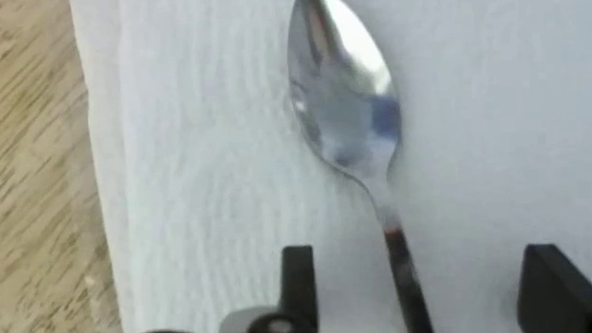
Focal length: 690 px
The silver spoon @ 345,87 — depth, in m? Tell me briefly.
Looking through the camera, the silver spoon @ 345,87 is about 0.181 m away.

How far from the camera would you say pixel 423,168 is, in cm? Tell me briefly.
In this image, the depth of pixel 423,168 is roughly 18.0 cm.

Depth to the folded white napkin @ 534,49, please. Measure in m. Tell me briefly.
The camera is separated from the folded white napkin @ 534,49 by 0.186 m.

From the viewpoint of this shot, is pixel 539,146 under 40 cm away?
Yes.

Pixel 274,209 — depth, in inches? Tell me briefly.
The camera sees pixel 274,209 at a depth of 7.1 in.

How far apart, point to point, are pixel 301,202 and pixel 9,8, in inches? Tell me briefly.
distance from pixel 301,202 to pixel 9,8 is roughly 4.1 in

